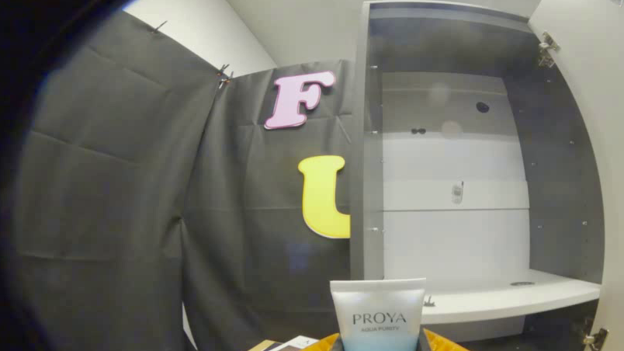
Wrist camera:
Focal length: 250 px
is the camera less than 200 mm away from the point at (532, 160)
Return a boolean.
False
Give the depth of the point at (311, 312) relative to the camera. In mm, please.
743 mm.
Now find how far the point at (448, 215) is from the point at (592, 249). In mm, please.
340 mm.
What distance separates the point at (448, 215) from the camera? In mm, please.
497 mm.
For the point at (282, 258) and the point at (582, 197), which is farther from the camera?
The point at (282, 258).
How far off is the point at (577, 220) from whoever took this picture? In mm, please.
232 mm.
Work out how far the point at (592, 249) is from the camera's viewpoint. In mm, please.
176 mm.
